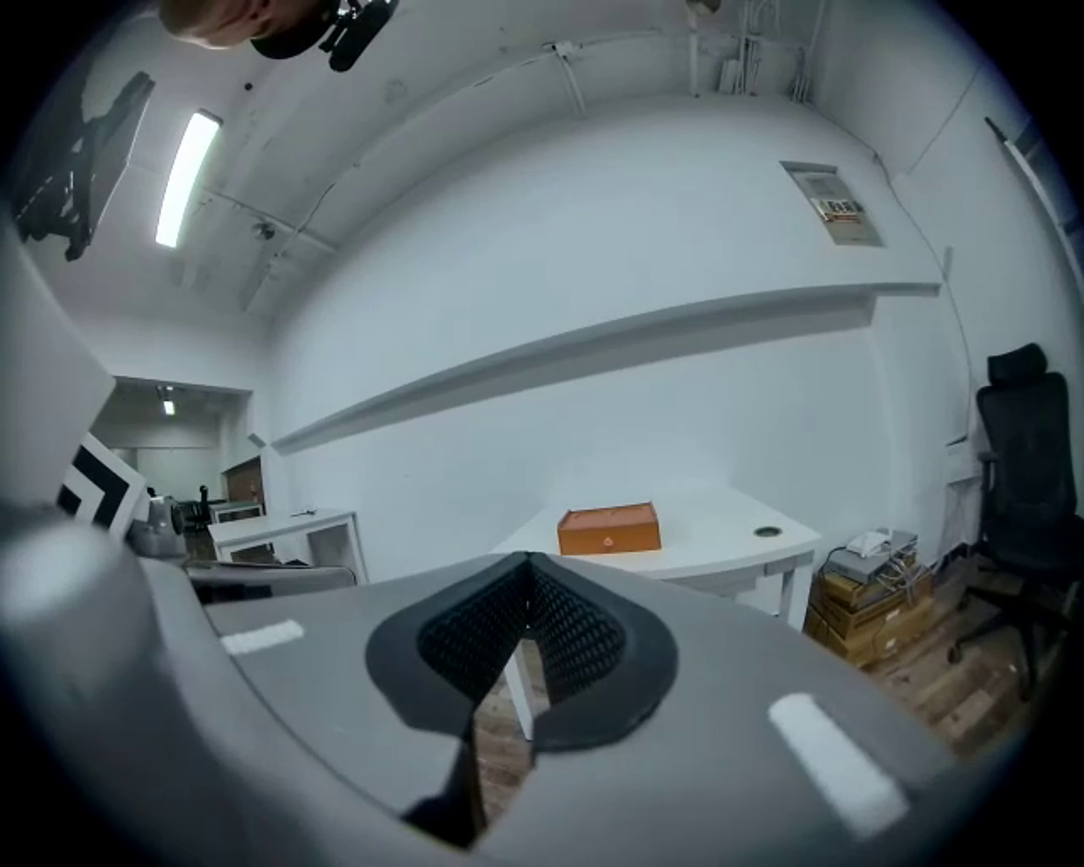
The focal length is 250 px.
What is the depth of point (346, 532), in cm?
171.2
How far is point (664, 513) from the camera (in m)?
0.779
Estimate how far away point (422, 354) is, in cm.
130.3
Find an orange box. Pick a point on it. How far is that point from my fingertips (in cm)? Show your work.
Where the fingertips would meet: pixel (523, 548), depth ≈ 10.7 cm
Orange box: pixel (608, 527), depth ≈ 57.1 cm
Forward = object depth − fingertip depth = 57.1 − 10.7 = 46.4 cm
Right of the fingertips ≈ 17.2 cm
Down from the fingertips ≈ 18.1 cm
Total distance = √(forward² + right² + down²) = √(46.4² + 17.2² + 18.1²) = 52.7 cm
